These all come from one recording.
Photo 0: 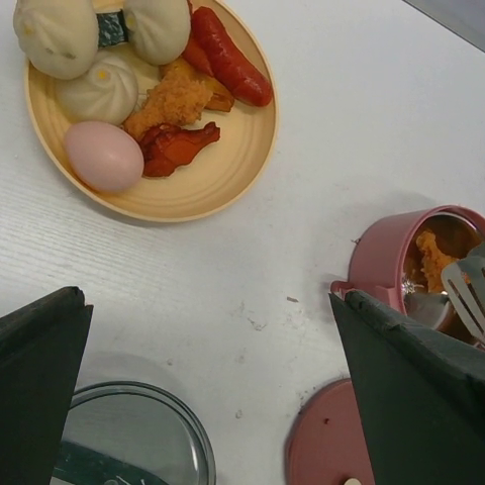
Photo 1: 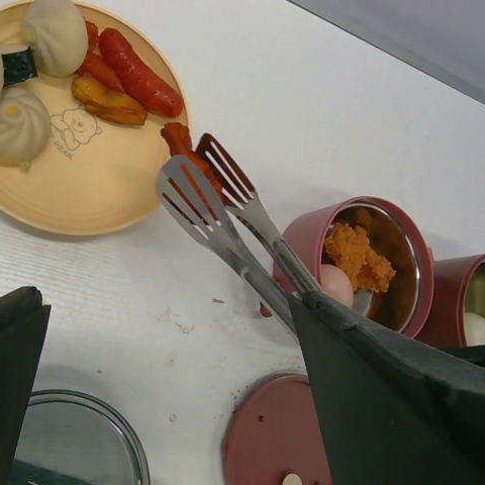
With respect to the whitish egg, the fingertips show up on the left side of the frame.
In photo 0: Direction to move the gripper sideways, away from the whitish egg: right.
